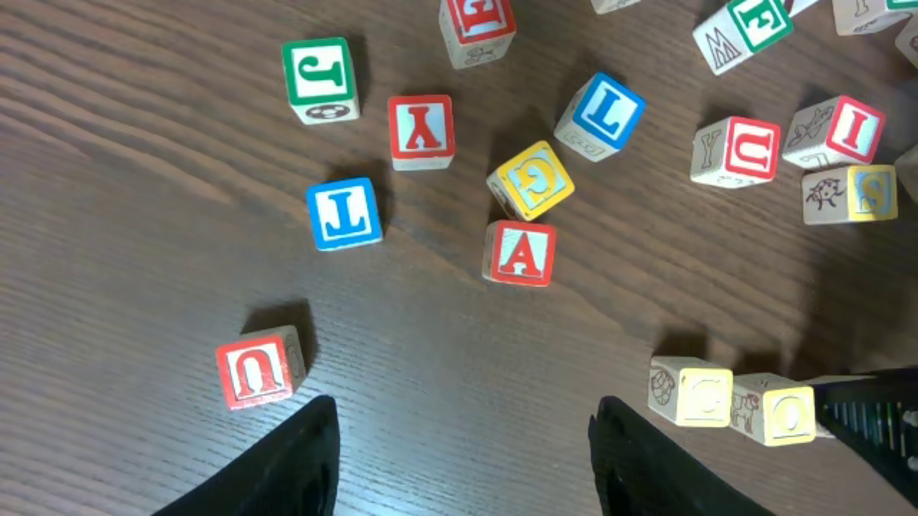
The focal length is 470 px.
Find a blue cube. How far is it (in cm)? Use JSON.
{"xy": [344, 212], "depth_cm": 21.7}
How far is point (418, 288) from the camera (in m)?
0.251
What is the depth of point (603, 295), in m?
0.264
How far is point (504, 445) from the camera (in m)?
0.257
